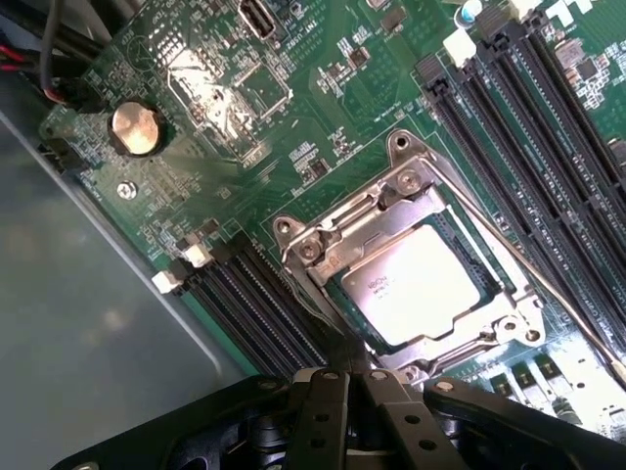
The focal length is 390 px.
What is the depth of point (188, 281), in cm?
15.6
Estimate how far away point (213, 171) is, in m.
0.155
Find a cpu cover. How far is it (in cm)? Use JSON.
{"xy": [377, 211], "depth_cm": 14.2}
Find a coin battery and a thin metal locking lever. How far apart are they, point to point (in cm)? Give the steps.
Coin battery: pixel (135, 129), depth ≈ 14.9 cm
Thin metal locking lever: pixel (556, 290), depth ≈ 14.4 cm
Gap across the image ≈ 17.3 cm
Depth gap = 14.9 - 14.4 = 0.5 cm
Distance = sqrt(gap across the image^2 + depth gap^2) = sqrt(17.3^2 + 0.5^2) = 17.3 cm
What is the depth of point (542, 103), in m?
0.124
